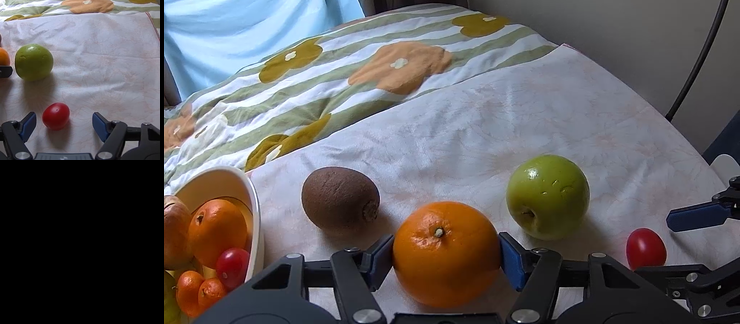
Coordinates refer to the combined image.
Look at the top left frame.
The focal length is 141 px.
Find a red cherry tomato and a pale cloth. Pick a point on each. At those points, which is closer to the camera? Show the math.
Red cherry tomato: at (56, 115), depth ≈ 15.4 cm
Pale cloth: at (99, 60), depth ≈ 21.7 cm
Depths: 15.4 < 21.7
Closer to the camera: red cherry tomato
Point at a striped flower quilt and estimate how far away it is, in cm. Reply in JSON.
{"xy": [61, 1], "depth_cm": 71.7}
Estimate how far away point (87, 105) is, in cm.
18.0
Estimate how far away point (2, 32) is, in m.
0.298
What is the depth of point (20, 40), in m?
0.268
